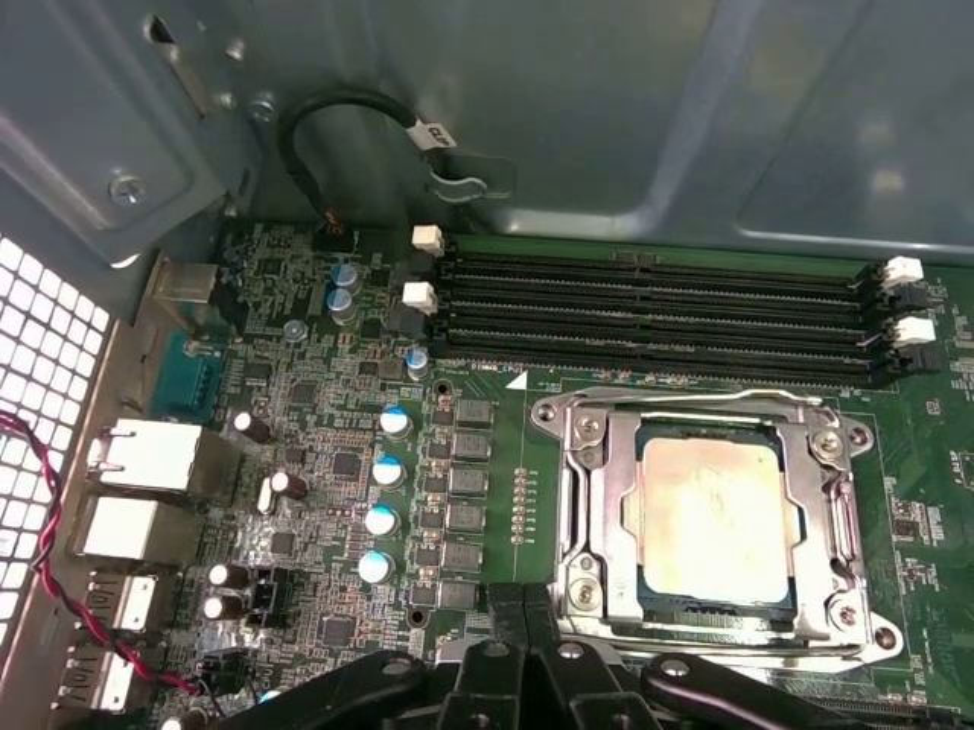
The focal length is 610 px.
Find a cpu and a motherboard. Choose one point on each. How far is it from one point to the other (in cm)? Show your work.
Cpu: pixel (717, 516), depth ≈ 16.5 cm
Motherboard: pixel (352, 455), depth ≈ 17.9 cm
Offset across the image ≈ 10.4 cm
Depth offset = 17.9 − 16.5 = 1.4 cm
Total distance = √(offset across the image² + depth offset²) = √(10.4² + 1.4²) = 10.5 cm
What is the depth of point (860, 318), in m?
0.189
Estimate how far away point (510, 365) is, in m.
0.190
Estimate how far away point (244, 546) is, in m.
0.171
